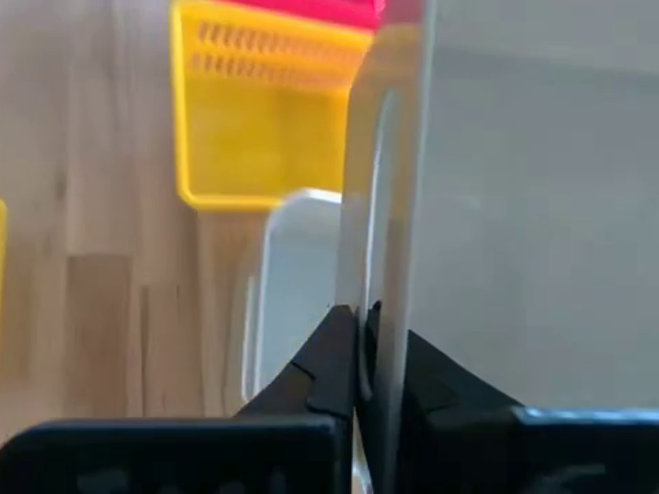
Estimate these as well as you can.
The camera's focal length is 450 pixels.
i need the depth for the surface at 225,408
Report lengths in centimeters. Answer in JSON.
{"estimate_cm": 30.5}
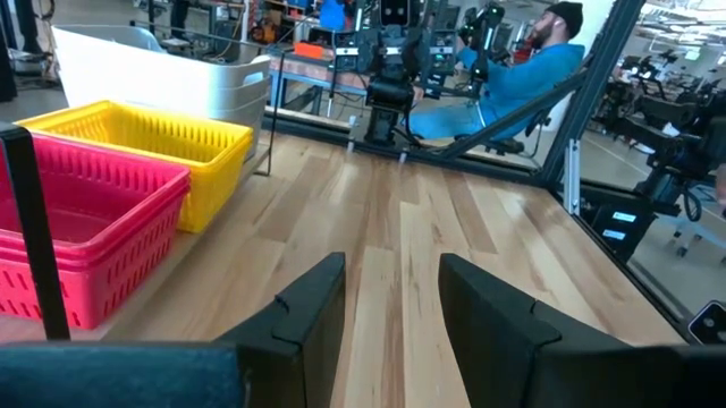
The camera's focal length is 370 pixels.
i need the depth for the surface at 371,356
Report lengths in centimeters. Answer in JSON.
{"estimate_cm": 29.6}
